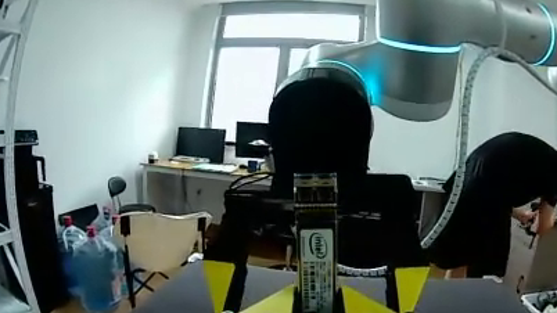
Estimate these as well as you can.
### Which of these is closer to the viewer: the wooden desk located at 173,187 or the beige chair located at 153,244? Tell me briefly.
The beige chair, it seems.

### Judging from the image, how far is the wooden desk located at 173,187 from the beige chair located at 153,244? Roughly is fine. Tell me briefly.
They're about 185 cm apart.

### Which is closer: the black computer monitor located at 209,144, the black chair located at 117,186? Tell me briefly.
The black chair is closer to the camera.

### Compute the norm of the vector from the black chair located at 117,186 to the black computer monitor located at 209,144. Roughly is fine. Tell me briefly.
117 cm or so.

